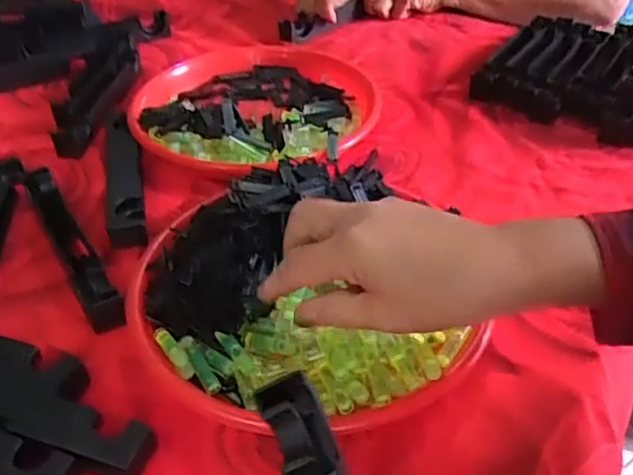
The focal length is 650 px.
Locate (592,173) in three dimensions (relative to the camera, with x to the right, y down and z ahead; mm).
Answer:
(262, -61, 617)

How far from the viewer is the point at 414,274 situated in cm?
33.8

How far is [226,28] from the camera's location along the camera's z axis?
83.7cm

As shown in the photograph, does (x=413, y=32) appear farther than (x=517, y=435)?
Yes

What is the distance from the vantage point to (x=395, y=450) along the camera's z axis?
0.386 m

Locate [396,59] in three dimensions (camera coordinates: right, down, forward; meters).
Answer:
(0.098, -0.217, 0.794)

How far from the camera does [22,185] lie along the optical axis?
22.98 inches

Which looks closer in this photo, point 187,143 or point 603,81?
point 187,143

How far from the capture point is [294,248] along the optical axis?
383 mm

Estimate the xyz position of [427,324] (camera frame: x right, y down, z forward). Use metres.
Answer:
(0.059, 0.046, 0.347)

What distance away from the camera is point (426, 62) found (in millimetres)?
804

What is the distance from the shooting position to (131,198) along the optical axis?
1.831ft

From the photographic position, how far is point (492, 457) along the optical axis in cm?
38.8

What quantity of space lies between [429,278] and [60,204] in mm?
342

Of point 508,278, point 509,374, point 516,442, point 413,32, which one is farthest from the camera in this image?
point 413,32

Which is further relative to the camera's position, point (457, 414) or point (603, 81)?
point (603, 81)

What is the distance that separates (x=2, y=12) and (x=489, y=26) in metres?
0.644

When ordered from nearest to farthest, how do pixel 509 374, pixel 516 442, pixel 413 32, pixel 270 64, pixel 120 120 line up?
pixel 516 442 < pixel 509 374 < pixel 120 120 < pixel 270 64 < pixel 413 32

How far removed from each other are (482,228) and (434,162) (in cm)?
28.1

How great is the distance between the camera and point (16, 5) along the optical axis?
0.956 m

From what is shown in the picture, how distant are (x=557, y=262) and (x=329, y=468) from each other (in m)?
0.155

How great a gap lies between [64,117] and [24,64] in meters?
0.158
